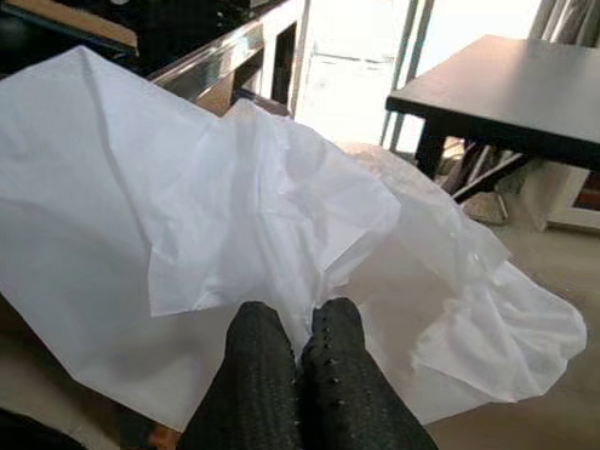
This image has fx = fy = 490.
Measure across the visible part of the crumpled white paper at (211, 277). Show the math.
Physical size ≈ 8.7 cm
Edges: (162, 423), (268, 113)
Size in pixels = √((268 − 162)² + (423 − 113)²) = 328 px
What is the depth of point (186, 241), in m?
0.105
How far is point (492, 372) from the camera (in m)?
0.123
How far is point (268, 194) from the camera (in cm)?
10.7
